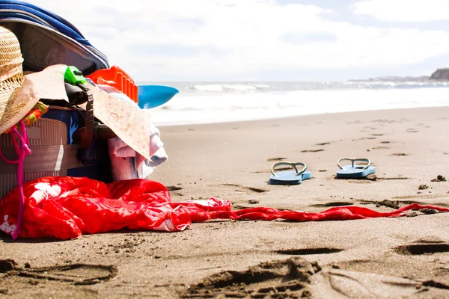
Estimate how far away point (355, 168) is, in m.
4.043
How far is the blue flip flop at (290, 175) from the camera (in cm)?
391.6
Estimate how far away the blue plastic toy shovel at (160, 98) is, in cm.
410.2
